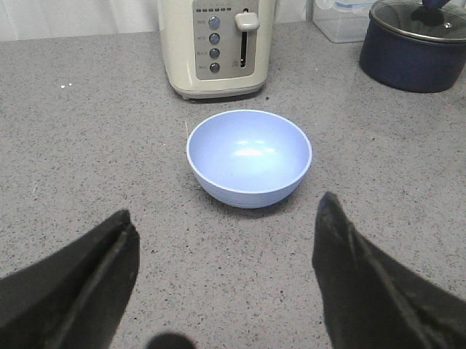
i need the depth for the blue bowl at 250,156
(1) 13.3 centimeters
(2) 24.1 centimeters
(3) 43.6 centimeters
(3)

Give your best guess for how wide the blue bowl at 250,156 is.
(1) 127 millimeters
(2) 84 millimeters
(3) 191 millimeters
(1)

